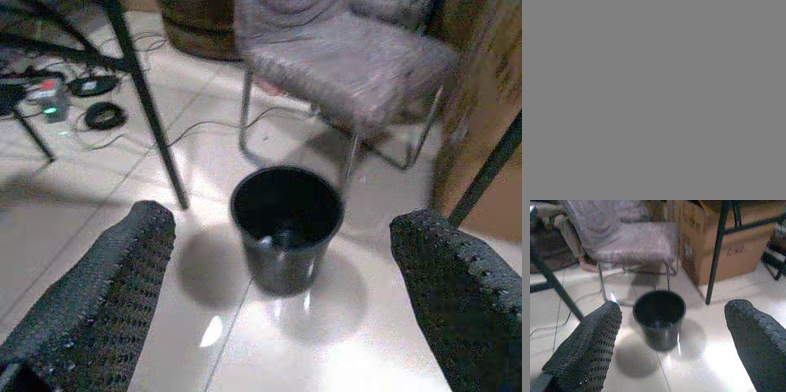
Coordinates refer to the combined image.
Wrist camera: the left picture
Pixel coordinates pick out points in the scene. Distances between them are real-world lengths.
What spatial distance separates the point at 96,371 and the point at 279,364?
2.344ft

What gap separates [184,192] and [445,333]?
0.89 meters

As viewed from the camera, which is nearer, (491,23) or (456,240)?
(456,240)

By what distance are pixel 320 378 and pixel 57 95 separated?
1.30 meters

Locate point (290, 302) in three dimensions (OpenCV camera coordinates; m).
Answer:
(0.069, 0.259, 0.778)

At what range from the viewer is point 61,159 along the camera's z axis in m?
1.13

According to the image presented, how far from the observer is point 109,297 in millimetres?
63

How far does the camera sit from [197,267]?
33.23 inches

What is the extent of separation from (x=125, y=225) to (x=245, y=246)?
59.9 centimetres

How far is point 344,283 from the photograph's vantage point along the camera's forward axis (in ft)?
2.63

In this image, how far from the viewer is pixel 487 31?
916mm

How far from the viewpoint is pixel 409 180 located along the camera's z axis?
100.1cm

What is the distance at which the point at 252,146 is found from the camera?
1.13 m

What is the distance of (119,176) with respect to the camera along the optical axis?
1.06 metres

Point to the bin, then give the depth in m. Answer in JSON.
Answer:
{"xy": [286, 224], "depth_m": 0.859}

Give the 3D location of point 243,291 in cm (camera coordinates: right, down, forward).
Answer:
(-4.2, 23.9, 80.0)

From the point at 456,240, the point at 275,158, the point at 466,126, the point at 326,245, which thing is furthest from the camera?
the point at 275,158

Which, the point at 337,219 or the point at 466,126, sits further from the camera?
the point at 466,126
